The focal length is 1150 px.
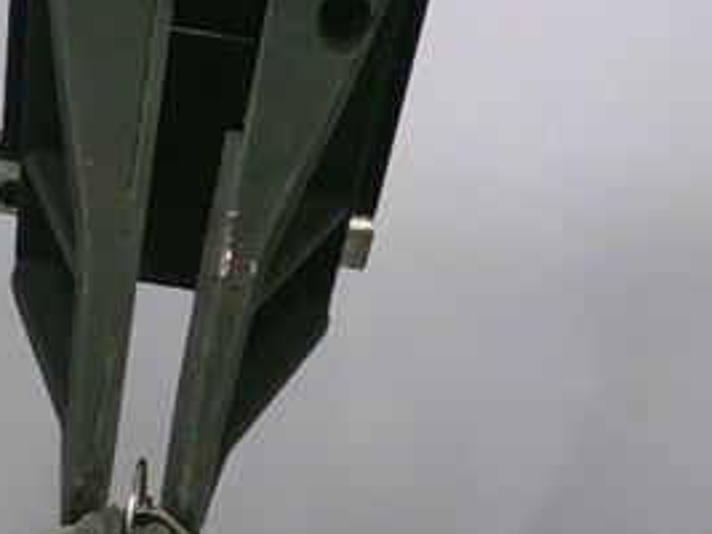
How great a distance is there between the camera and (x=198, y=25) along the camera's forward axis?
0.184 meters

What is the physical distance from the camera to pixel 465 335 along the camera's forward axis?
66.7cm

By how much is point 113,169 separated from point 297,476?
0.546 meters

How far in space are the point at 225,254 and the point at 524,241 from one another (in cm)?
50.6

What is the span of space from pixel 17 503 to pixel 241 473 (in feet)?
0.502

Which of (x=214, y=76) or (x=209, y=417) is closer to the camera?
(x=209, y=417)

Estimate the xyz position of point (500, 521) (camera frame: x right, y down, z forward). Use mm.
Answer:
(83, 151, 686)

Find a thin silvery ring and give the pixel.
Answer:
[129,516]

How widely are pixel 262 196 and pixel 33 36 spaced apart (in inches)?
2.25

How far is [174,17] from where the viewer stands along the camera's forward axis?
0.600 ft

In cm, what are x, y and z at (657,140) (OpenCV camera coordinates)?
(15.2, -6.3, 63.9)

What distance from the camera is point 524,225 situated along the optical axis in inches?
25.69

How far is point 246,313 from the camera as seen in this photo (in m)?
0.161

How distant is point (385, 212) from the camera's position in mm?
658

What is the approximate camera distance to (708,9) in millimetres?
626

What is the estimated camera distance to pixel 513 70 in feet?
2.097

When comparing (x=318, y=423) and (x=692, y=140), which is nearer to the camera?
(x=692, y=140)

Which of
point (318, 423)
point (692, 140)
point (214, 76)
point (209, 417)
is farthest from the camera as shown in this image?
point (318, 423)
